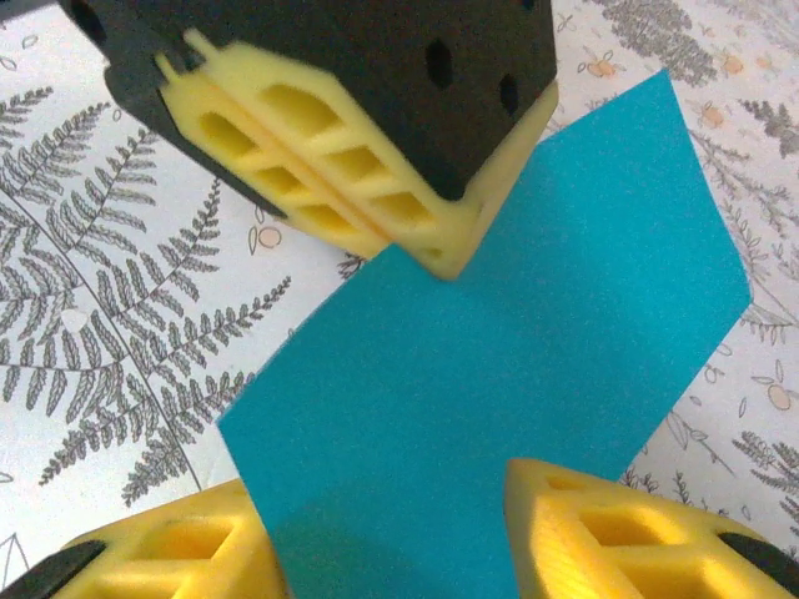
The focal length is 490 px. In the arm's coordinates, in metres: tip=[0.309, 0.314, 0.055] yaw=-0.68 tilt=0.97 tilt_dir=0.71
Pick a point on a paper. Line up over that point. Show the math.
Paper: pixel (537, 288)
Going straight down, the gripper lands at: (408, 485)
Offset right in the picture ≈ 0.035 m
Offset up in the picture ≈ 0.048 m
Picture right, in the arm's axes = (cos(yaw), sin(yaw)) = (cos(-0.68), sin(-0.68)) = (0.778, -0.629)
Picture up, in the arm's axes = (-sin(yaw), cos(yaw)) = (0.629, 0.778)
Move = offset right × picture right + offset up × picture up = 0.035 × (0.778, -0.629) + 0.048 × (0.629, 0.778) = (0.057, 0.015) m
New position = tip + move = (0.309, 0.314) + (0.057, 0.015) = (0.366, 0.329) m
Distance to move = √(0.057² + 0.015²) = 0.059 m
Lined up before the move (within 0.02 m)? 0.059 ≥ 0.02, so no
